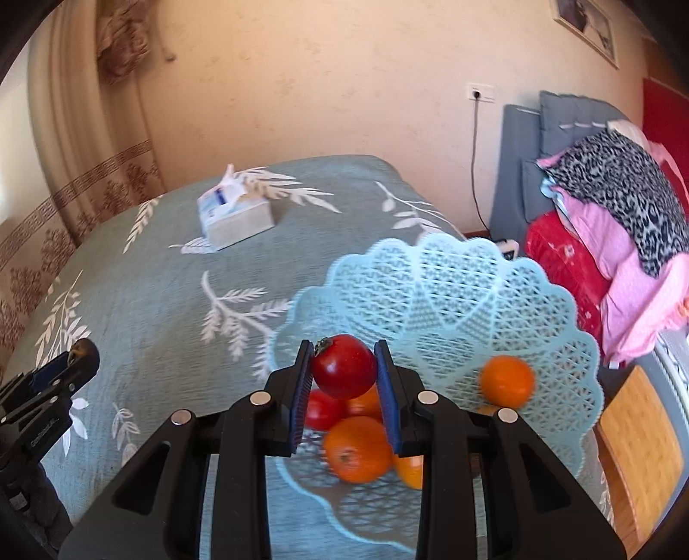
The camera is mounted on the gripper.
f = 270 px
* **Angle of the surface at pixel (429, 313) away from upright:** 55°
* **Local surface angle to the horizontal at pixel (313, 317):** 53°
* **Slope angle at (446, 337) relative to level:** 4°
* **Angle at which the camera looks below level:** 44°
